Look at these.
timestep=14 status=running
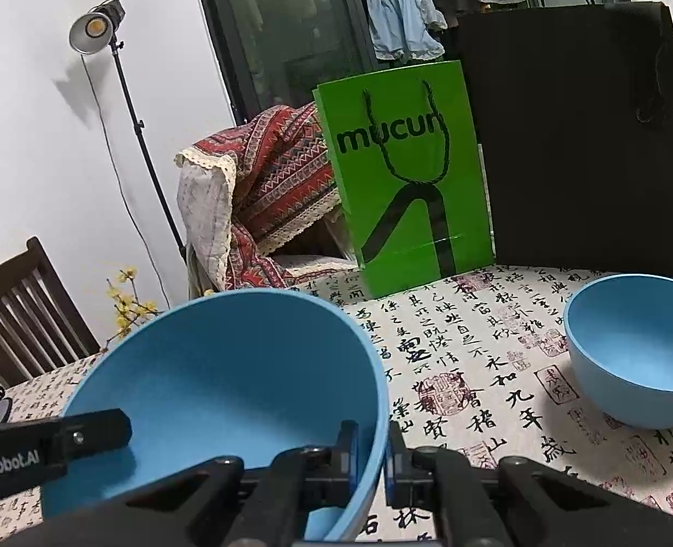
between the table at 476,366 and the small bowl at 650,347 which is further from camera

The table

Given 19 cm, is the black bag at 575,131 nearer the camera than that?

No

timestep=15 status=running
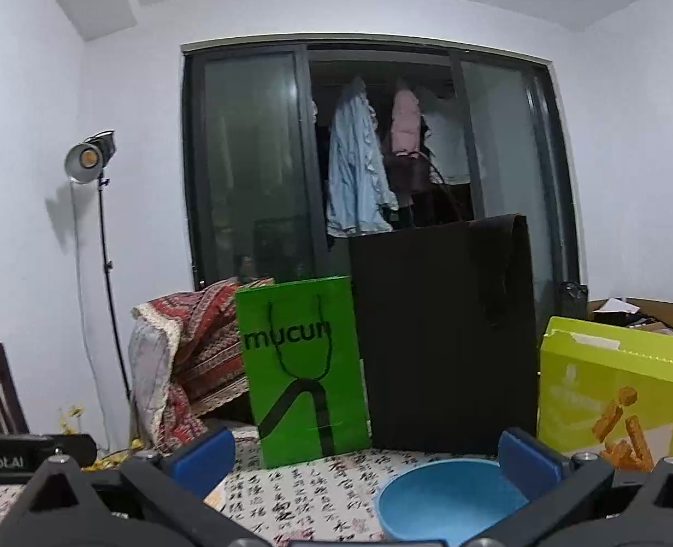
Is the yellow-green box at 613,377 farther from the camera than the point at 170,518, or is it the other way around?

The yellow-green box at 613,377

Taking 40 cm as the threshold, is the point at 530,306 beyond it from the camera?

Yes

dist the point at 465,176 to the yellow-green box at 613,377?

284.4 cm

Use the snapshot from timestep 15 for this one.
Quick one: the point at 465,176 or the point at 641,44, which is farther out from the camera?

The point at 465,176

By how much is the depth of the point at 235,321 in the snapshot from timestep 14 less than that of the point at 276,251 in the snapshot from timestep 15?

195.9 cm

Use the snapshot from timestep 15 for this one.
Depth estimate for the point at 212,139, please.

206.2 cm

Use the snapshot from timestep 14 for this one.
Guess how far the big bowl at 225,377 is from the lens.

19.1 cm

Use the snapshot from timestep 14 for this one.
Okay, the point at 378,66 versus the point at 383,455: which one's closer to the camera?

The point at 383,455

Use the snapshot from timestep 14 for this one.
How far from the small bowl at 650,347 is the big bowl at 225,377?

31.8 cm

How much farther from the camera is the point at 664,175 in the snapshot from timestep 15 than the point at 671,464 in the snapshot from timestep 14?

174.5 cm

